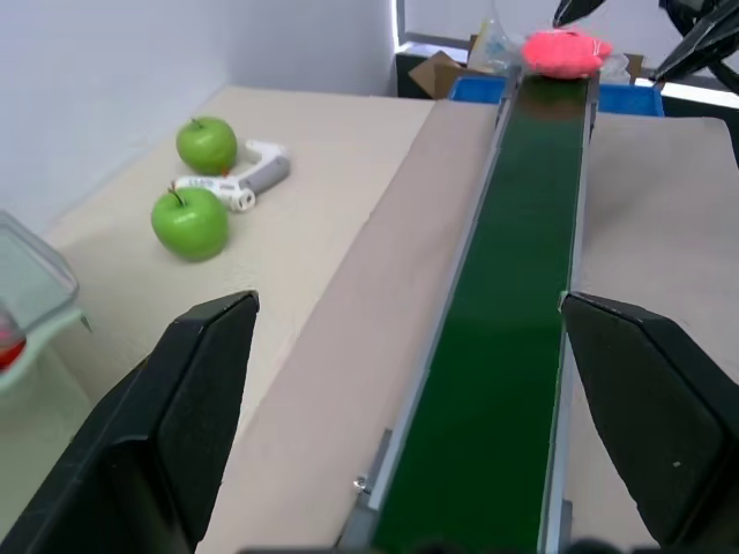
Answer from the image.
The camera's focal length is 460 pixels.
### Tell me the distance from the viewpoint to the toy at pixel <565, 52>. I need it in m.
0.541

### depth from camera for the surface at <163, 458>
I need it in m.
0.060

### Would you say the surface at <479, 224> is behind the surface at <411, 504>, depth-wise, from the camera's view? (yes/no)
yes

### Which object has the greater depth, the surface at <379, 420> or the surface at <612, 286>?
surface at <612, 286>

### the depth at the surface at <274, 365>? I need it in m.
0.373

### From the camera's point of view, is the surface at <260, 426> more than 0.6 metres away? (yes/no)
no

